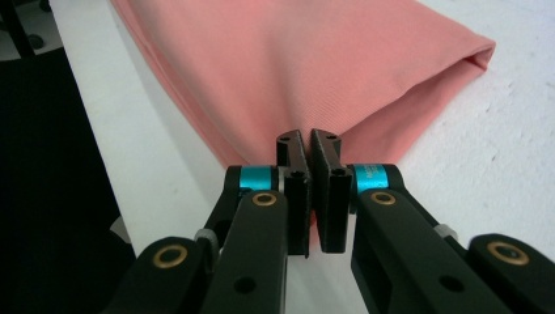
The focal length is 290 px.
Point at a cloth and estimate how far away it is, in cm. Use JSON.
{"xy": [351, 68], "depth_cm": 15.1}
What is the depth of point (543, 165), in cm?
13.7
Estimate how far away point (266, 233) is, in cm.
6.1
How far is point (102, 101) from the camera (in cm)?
19.3
